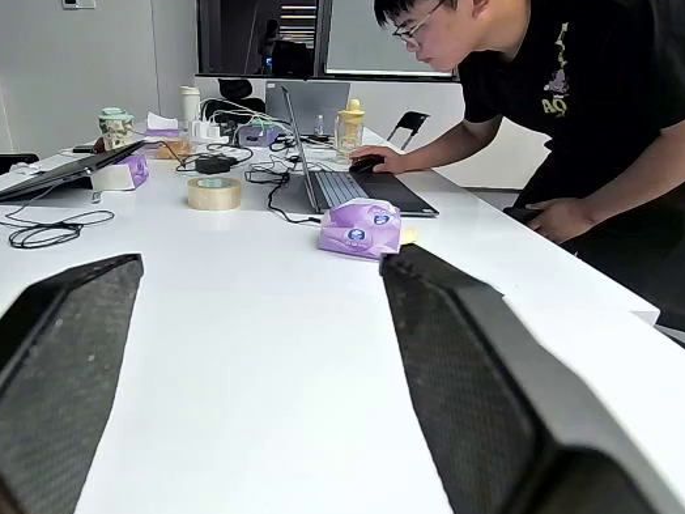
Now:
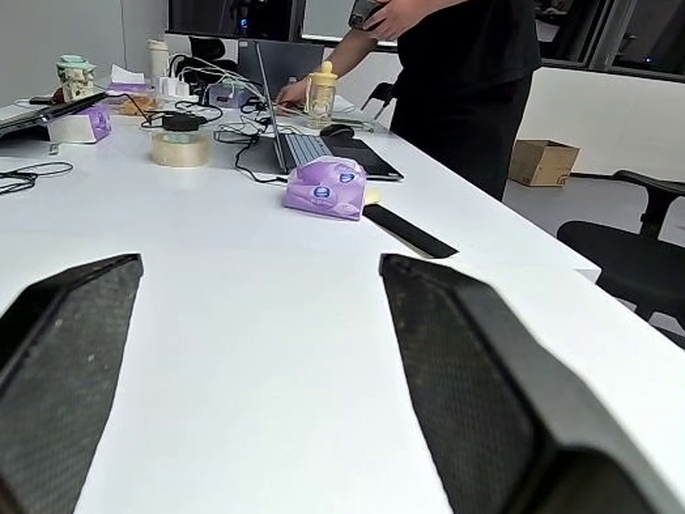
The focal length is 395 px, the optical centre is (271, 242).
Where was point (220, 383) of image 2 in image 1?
[263, 446]
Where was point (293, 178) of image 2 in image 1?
[326, 220]
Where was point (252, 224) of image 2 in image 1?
[287, 268]
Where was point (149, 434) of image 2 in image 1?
[195, 504]
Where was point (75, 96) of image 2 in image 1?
[115, 145]
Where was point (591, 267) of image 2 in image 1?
[649, 309]
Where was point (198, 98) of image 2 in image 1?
[228, 139]
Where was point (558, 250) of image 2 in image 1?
[613, 291]
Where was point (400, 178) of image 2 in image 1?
[436, 214]
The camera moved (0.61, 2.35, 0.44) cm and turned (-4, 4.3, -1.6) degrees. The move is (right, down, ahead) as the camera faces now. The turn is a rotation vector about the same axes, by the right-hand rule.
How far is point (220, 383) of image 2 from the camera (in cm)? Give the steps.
Match in image 1: (263, 446)
Lens distortion: small
With the camera's turn undone = (263, 446) rotated by (4, -4.3, 1.6) degrees = (229, 412)
Disparity in y = 412 - 383 = 29 px
Pixels from centre = 412 - 242 = 170 px
Depth = (focal length × move down - pixels from centre × move ahead) / disparity = (395 × 2.35 - 170 × 0.44) / 29 = (928.25 - 74.8) / 29 = 853.45 / 29 = 29.4 cm
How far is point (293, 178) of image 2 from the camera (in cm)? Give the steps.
Match in image 1: (326, 220)
Lens distortion: small
With the camera's turn undone = (326, 220) rotated by (4, -4.3, 1.6) degrees = (297, 194)
Disparity in y = 194 - 178 = 16 px
Pixels from centre = 194 - 242 = -48 px
Depth = (focal length × move down - pixels from centre × move ahead) / disparity = (395 × 2.35 - (-48) × 0.44) / 16 = (928.25 - (-21.12)) / 16 = 949.37 / 16 = 59.3 cm
